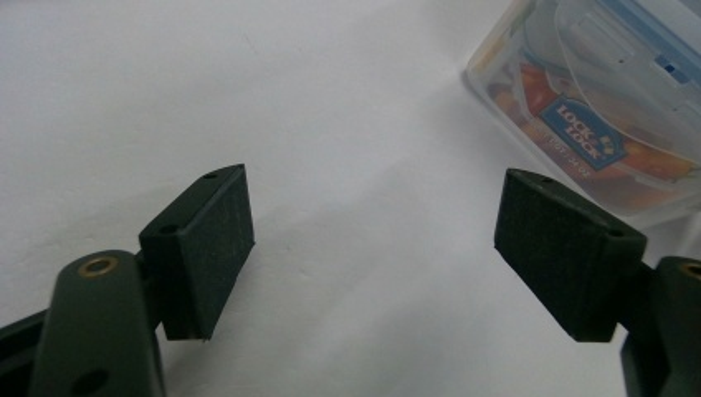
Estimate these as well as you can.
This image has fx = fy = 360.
Query: Could you check which is nearer to the camera, the container at pixel <596, 106> or pixel <60, 123>?
Result: pixel <60, 123>
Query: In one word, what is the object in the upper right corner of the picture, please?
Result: Container
Query: Please estimate how far the container at pixel <596, 106> lies from pixel <17, 78>.
Result: roughly 204 mm
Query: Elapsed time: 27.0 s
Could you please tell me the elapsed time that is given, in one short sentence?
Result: The elapsed time is 27.0 s.
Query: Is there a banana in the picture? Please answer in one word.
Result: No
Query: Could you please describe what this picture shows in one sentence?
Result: Two dark gripper fingers are open above a white surface, with a clear plastic container with a blue-edged lid at the upper right.
